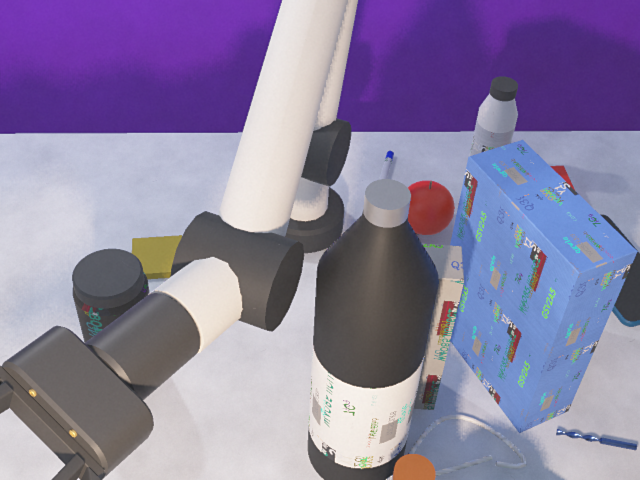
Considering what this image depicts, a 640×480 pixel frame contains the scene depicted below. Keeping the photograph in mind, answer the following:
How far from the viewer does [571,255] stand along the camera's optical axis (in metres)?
0.657

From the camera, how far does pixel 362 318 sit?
1.932ft

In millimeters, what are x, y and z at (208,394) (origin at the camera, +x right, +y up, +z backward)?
(-106, -147, -819)

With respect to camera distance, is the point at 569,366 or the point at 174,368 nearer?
the point at 174,368

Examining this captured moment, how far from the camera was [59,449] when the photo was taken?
0.508 metres

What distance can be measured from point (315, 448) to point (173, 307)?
243 mm

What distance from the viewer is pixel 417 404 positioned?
31.89 inches

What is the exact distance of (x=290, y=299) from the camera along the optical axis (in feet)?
2.129

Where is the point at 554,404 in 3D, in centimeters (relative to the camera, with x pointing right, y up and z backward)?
(21.5, -15.1, -79.3)

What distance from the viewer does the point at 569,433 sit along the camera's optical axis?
799mm

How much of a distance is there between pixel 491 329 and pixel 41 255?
486 mm

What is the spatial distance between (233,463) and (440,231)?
35.7 cm

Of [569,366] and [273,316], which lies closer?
[273,316]

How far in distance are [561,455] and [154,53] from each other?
2.516 feet

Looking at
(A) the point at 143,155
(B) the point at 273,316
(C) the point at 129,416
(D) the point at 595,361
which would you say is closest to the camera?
(C) the point at 129,416

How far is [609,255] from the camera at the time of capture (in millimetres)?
659

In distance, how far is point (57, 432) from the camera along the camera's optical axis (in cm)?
50.1

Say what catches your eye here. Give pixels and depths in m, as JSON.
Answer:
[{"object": "bottle", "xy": [369, 339], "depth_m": 0.602}]
